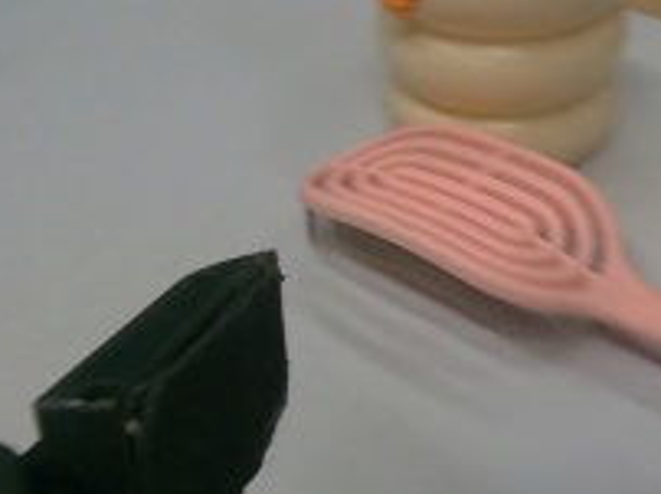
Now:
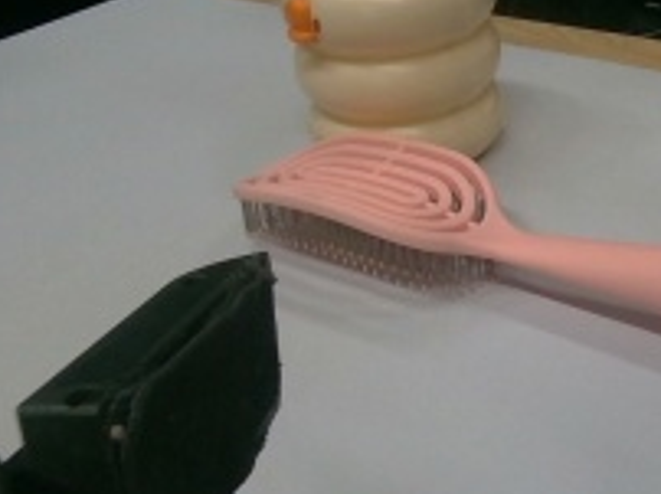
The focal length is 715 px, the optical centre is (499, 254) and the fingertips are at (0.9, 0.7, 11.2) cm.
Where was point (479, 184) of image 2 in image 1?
[599, 220]
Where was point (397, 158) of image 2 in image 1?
[497, 169]
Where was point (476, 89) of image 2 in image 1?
[591, 85]
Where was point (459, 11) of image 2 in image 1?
out of view
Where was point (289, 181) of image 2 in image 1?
[365, 187]
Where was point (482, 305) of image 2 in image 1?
[590, 372]
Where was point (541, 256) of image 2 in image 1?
out of view
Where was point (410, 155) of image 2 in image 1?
[513, 166]
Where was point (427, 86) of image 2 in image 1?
[535, 78]
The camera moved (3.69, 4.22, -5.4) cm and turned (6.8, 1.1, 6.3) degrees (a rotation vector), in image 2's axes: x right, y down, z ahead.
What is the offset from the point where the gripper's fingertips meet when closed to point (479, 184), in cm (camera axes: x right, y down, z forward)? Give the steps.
In image 1: (599, 220)
Lens distortion: small
With the camera's turn undone = (599, 220) rotated by (-6.8, -1.1, -6.3) degrees = (585, 295)
Disparity in y = 295 - 184 = 111 px
Pixels from centre = 295 - 254 = 41 px
Depth = (focal length * move down - pixels from centre * move ahead) / disparity = (715 * 4.22 - 41 * (-5.4)) / 111 = (3017.3 - (-221.4)) / 111 = 3238.7 / 111 = 29.2 cm
Right of the camera = (x - centre x) * depth / focal length = (479 - 499) * 29.2 / 715 = -0.8 cm
Down from the camera = (y - centre y) * depth / focal length = (184 - 254) * 29.2 / 715 = -2.9 cm
From the fingertips = (right, down, depth) - fingertips = (-0.8, -2.9, 29.2) - (0.9, 0.7, 11.2) = (-1.7, -3.6, 18.0) cm
Between the fingers? no
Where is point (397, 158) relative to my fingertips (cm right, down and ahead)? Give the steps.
In image 1: (497, 169)
Lens distortion: small
With the camera's turn undone = (497, 169) rotated by (-6.8, -1.1, -6.3) degrees = (479, 256)
Disparity in y = 256 - 158 = 98 px
Pixels from centre = 256 - 254 = 2 px
Depth = (focal length * move down - pixels from centre * move ahead) / disparity = (715 * 4.22 - 2 * (-5.4)) / 98 = (3017.3 - (-10.8)) / 98 = 3028.1 / 98 = 30.9 cm
Right of the camera = (x - centre x) * depth / focal length = (397 - 499) * 30.9 / 715 = -4.4 cm
Down from the camera = (y - centre y) * depth / focal length = (158 - 254) * 30.9 / 715 = -4.1 cm
From the fingertips = (right, down, depth) - fingertips = (-4.4, -4.1, 30.9) - (0.9, 0.7, 11.2) = (-5.3, -4.8, 19.7) cm
Between the fingers? no
